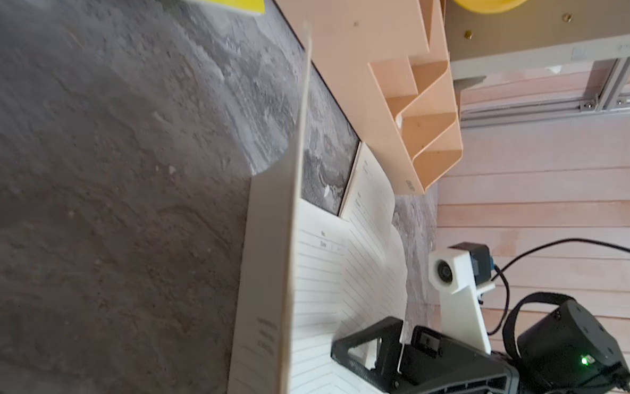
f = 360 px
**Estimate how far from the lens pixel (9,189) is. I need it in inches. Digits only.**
5

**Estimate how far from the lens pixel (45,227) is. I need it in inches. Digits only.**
5

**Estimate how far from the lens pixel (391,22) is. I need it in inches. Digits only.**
9

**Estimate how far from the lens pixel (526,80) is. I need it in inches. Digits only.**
30

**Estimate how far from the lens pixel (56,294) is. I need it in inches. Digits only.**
5

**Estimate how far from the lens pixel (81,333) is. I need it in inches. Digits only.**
5

